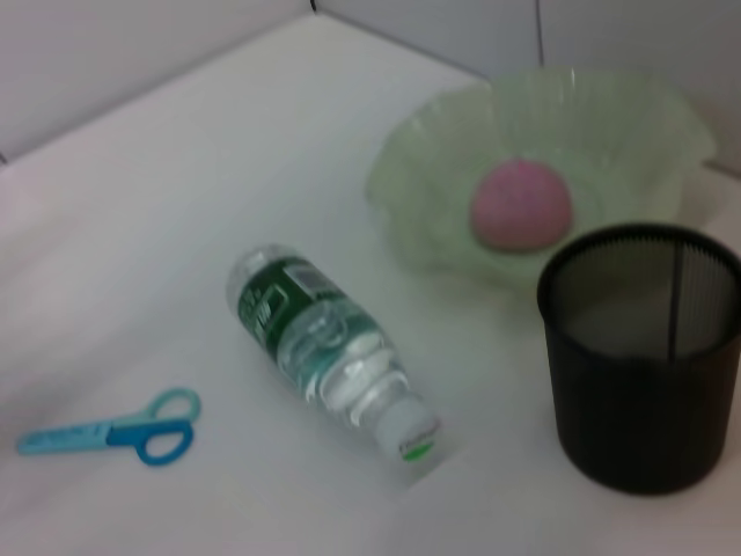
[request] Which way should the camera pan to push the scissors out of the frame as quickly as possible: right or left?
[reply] right
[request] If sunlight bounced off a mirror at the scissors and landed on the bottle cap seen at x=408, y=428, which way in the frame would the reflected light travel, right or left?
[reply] right
